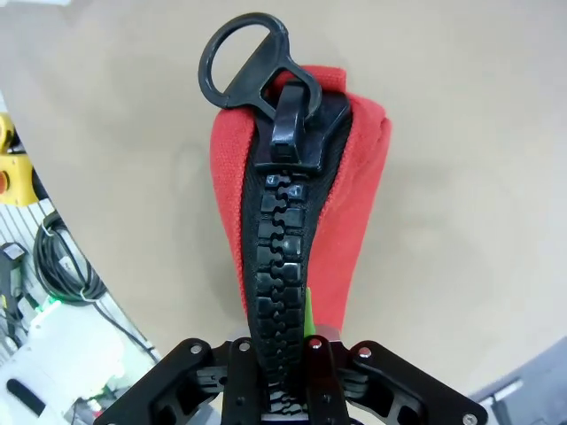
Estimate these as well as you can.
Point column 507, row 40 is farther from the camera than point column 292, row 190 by 2.7 in.
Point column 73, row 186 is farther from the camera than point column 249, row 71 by 5.3 in.
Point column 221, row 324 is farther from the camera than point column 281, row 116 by 6.6 in.
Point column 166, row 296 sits 10.1 in from the camera.
